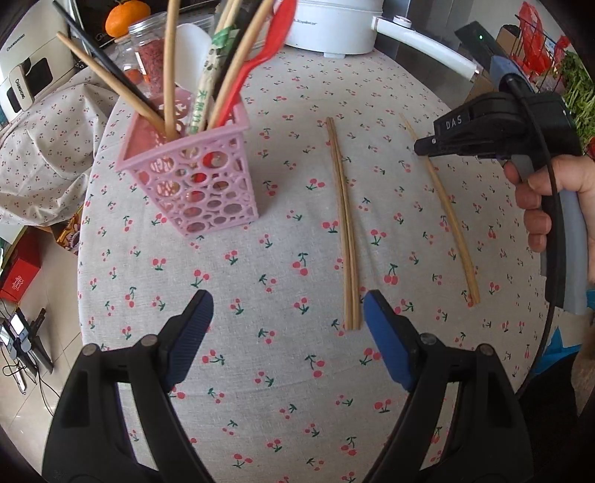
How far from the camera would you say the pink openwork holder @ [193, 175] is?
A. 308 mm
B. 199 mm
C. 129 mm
C
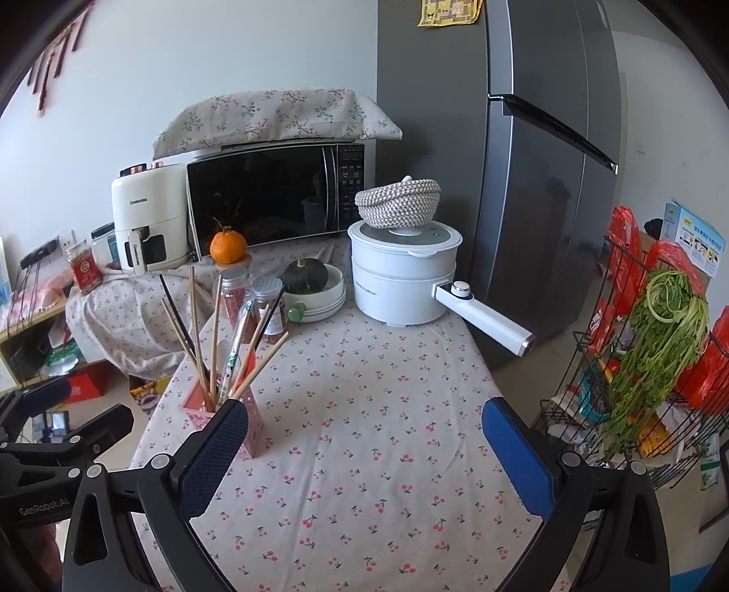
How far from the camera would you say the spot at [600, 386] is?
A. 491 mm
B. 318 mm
B
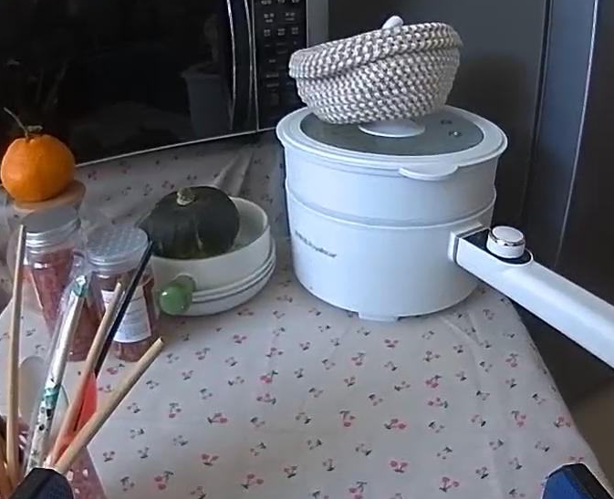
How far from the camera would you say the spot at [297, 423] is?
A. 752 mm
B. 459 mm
B
